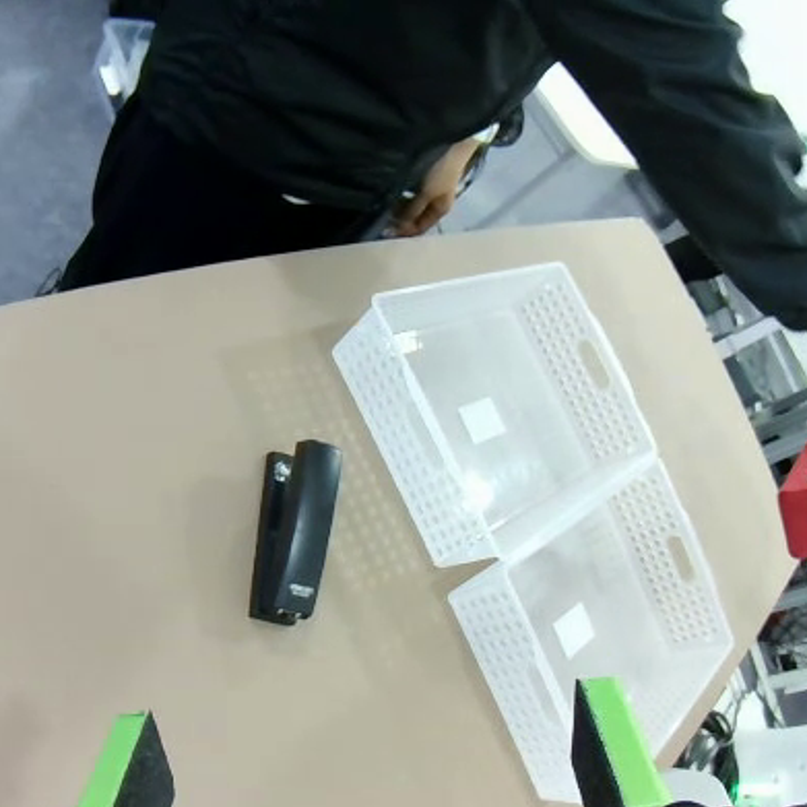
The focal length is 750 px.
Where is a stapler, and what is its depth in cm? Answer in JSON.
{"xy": [296, 533], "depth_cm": 46.1}
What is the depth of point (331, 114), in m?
0.569
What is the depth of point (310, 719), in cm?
47.8
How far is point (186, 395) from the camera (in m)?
0.503
